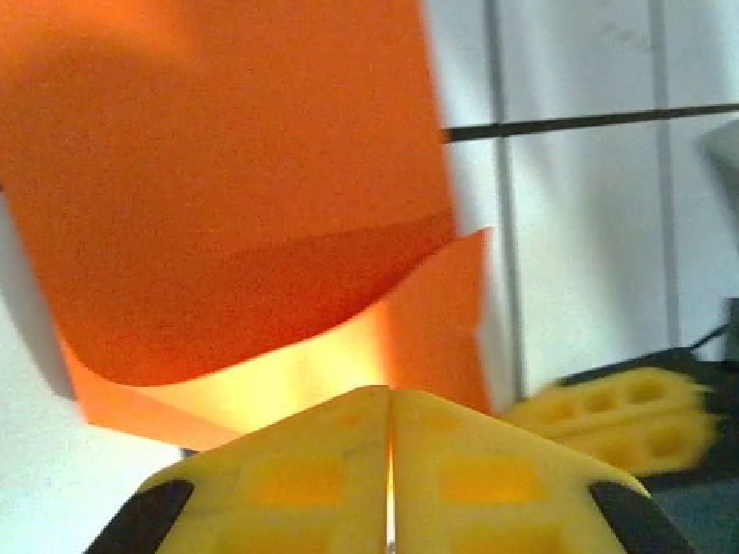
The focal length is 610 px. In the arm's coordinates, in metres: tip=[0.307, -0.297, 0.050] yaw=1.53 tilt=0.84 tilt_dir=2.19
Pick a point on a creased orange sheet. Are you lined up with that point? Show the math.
Creased orange sheet: at (178, 9)
Spot straight below the gripper: (259, 367)
Offset right in the picture ≈ -0.017 m
Offset up in the picture ≈ 0.069 m
Picture right, in the arm's axes = (cos(yaw), sin(yaw)) = (cos(1.53), sin(1.53)) = (0.041, 0.999)
Picture up, in the arm's axes = (-sin(yaw), cos(yaw)) = (-0.999, 0.041)
Move = offset right × picture right + offset up × picture up = -0.017 × (0.041, 0.999) + 0.069 × (-0.999, 0.041) = (-0.070, -0.014) m
Target = tip + move = (0.307, -0.297) + (-0.070, -0.014) = (0.237, -0.311) m
Distance to move = √((-0.070)² + (-0.014)²) = 0.071 m
Lined up (within 0.02 m)? 0.071 ≥ 0.02, so no
